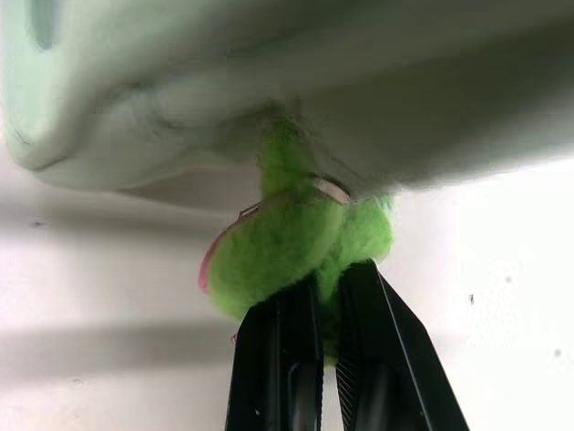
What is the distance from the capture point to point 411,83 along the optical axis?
0.062 metres

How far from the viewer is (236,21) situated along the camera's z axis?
63 millimetres

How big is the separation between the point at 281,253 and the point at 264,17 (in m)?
0.042

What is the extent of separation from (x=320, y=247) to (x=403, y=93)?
0.032 m

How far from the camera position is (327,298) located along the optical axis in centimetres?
7.2

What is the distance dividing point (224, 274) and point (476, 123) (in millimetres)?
55

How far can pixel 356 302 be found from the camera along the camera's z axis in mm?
67

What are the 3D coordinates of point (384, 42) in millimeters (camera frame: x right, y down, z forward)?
(16, -28, 59)

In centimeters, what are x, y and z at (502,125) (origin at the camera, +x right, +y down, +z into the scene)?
(3.7, -1.5, 6.2)

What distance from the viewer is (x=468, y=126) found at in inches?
2.50

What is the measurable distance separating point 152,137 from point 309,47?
35 millimetres

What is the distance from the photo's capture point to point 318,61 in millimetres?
63

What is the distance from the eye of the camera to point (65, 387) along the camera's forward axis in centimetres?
10.2

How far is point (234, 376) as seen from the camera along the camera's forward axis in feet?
0.200

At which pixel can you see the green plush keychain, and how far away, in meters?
[285,242], 0.068 meters
